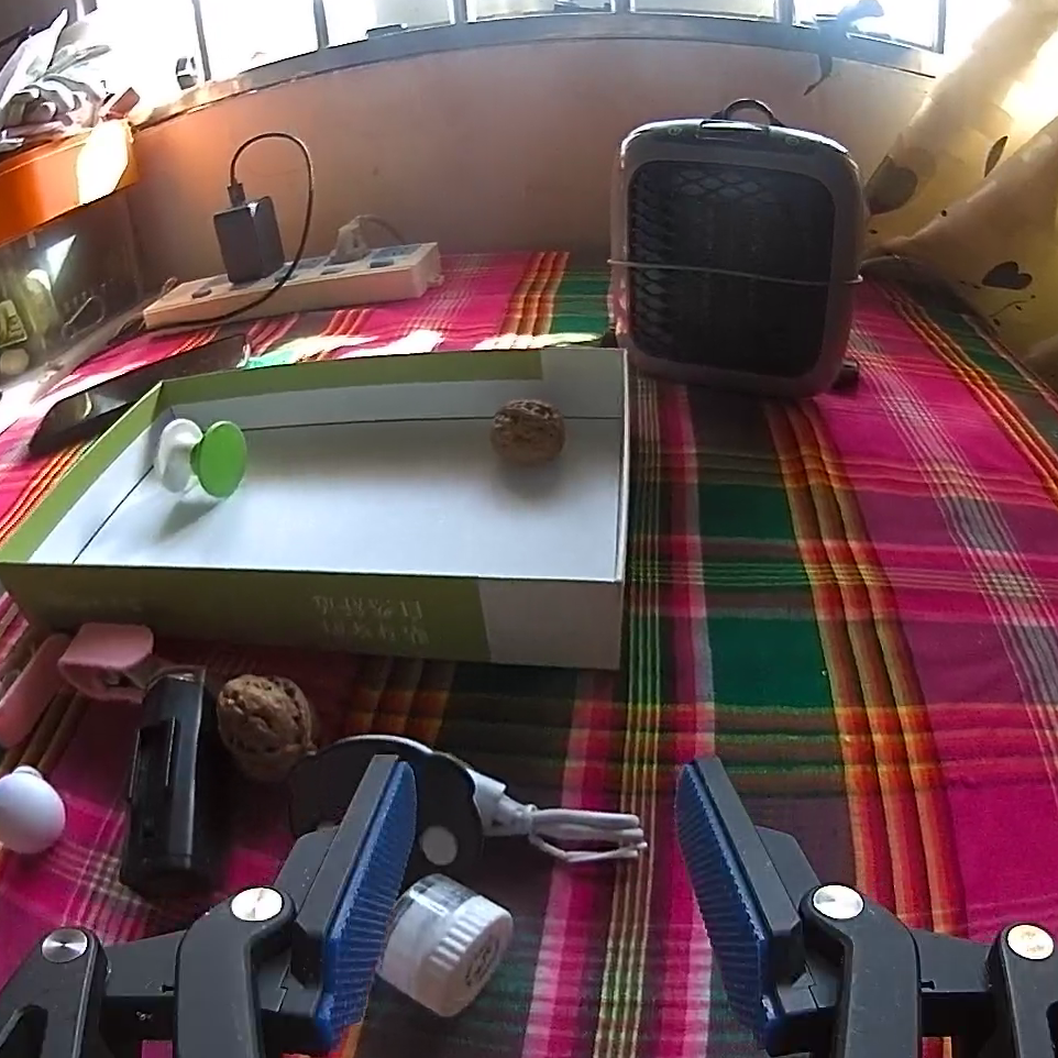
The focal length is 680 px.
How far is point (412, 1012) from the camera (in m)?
0.129
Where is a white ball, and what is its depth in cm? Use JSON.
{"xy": [25, 808], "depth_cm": 14.5}
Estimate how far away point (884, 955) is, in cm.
6.4
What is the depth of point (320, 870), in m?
0.085
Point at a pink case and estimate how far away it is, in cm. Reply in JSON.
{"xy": [106, 652], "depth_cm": 18.2}
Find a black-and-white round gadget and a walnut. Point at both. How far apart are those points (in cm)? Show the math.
Black-and-white round gadget: at (452, 801), depth ≈ 14.4 cm
Walnut: at (529, 432), depth ≈ 25.8 cm
Offset across the image ≈ 11.1 cm
Depth offset = 25.8 - 14.4 = 11.4 cm
Total distance = sqrt(offset across the image^2 + depth offset^2) = sqrt(11.1^2 + 11.4^2) = 15.9 cm
